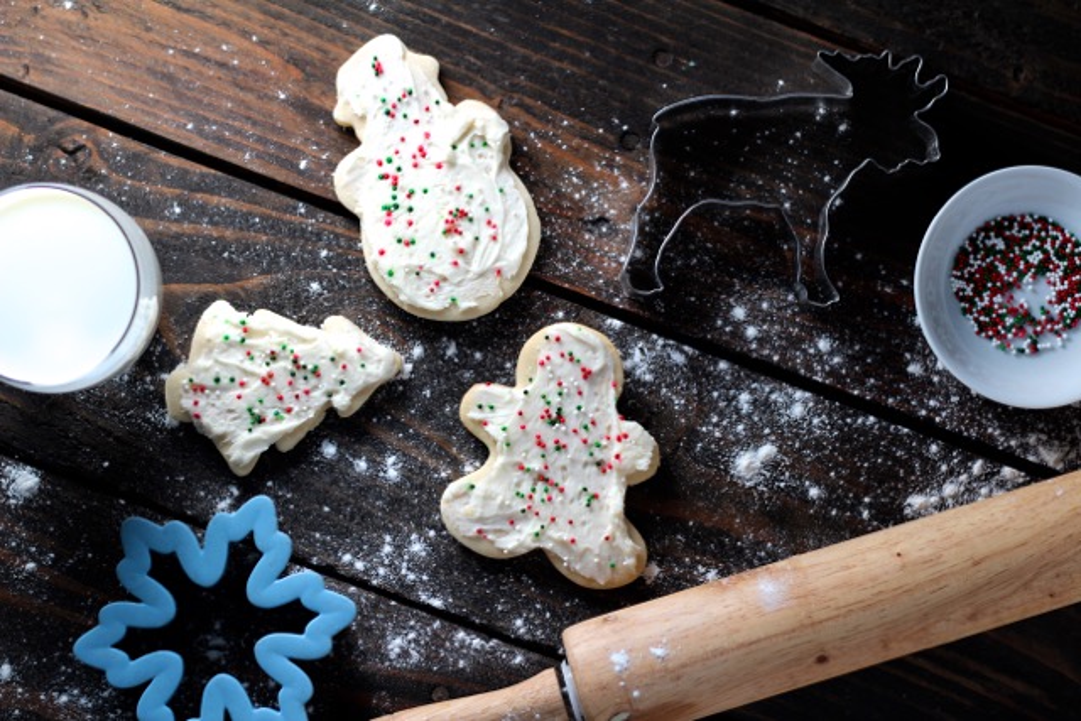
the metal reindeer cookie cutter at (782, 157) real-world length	11 cm
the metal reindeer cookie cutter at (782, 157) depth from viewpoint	56 cm
